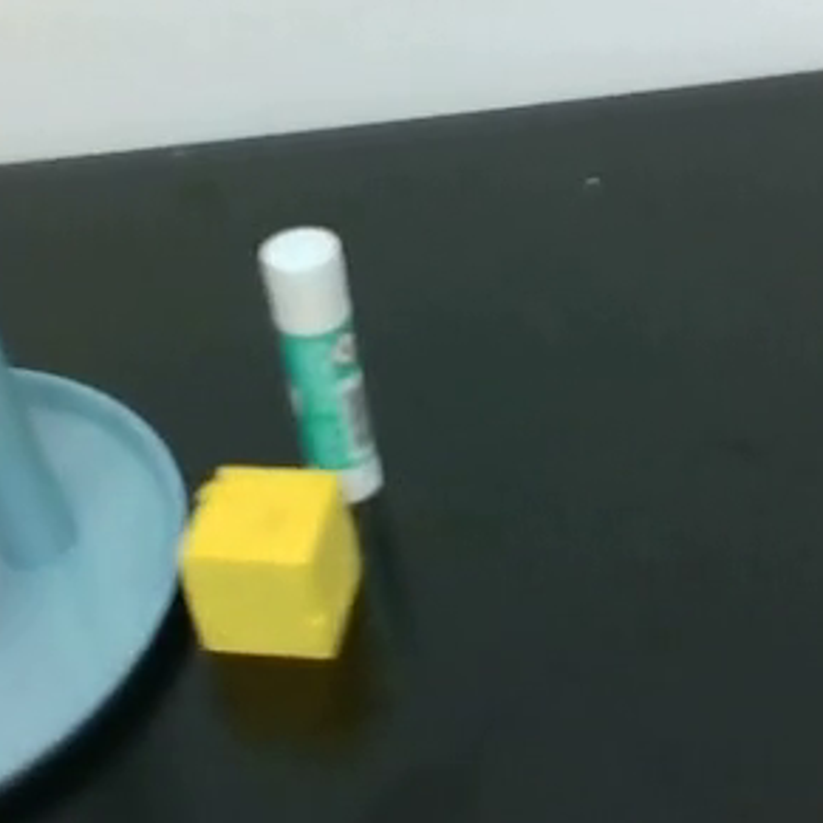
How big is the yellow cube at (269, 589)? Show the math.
True size ≈ 4.0 cm
Edges: (266, 655), (275, 472)
Size in pixels = sqrt((275 - 266)^2 + (655 - 472)^2) = 183 px
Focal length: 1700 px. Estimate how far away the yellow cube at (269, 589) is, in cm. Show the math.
Depth = focal length * true size / size in pixels = 1700 * 4.0 / 183 = 37.2 cm
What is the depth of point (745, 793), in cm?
32.8
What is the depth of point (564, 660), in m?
0.36
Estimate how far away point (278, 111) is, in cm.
53.8
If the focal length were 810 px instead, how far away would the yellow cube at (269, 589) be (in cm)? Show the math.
Depth = focal length * true size / size in pixels = 810 * 4.0 / 183 = 17.7 cm
